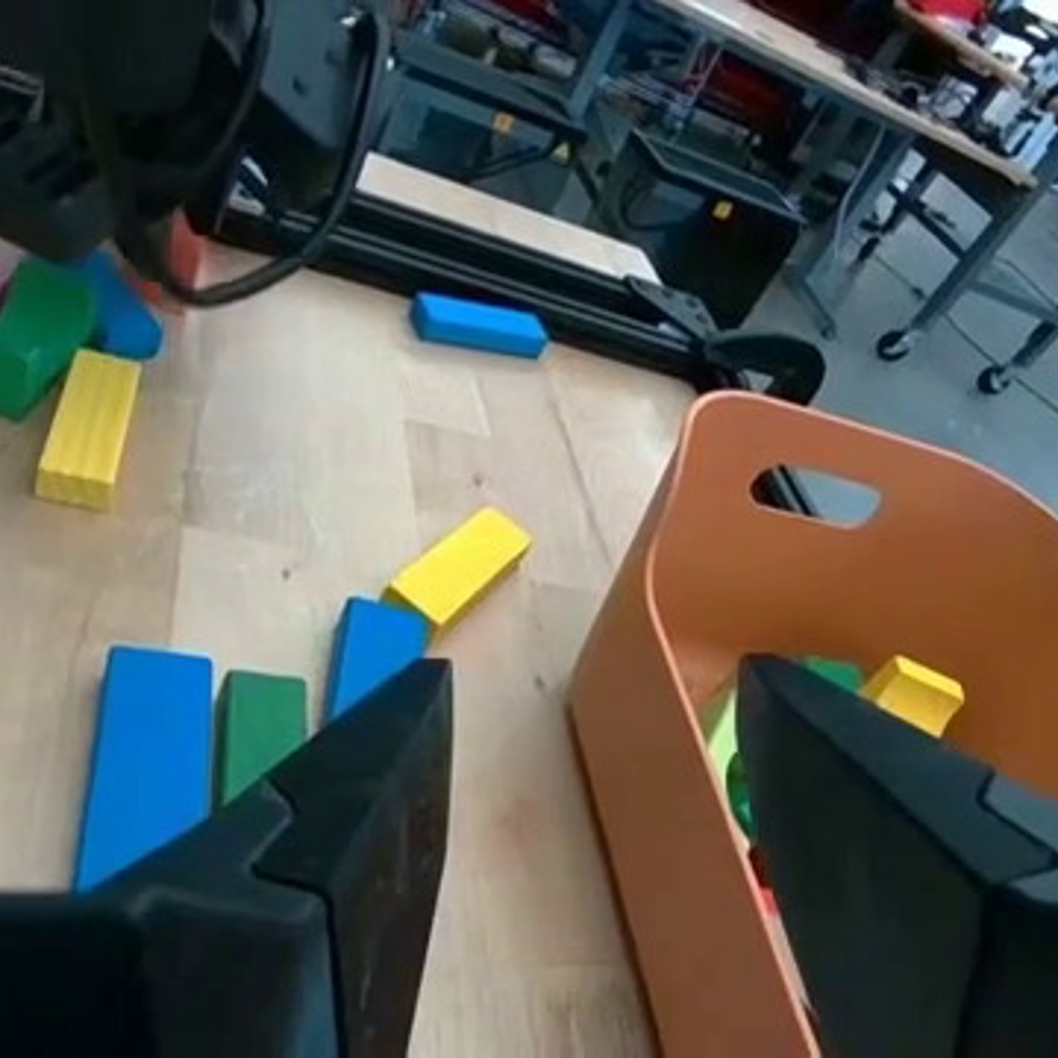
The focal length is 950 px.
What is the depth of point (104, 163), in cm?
28.6
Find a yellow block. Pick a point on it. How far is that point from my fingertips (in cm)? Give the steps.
Where the fingertips would meet: at (589, 696), depth: about 10.9 cm
Yellow block: at (83, 456), depth: about 31.4 cm
Forward = object depth - fingertip depth = 31.4 - 10.9 = 20.5 cm
Right of the fingertips: about -14.8 cm
Down from the fingertips: about -4.4 cm
Total distance = sqrt(forward^2 + right^2 + down^2) = sqrt(20.5^2 + (-14.8)^2 + (-4.4)^2) = 25.7 cm
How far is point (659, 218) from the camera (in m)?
2.182
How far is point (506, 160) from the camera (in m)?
1.993
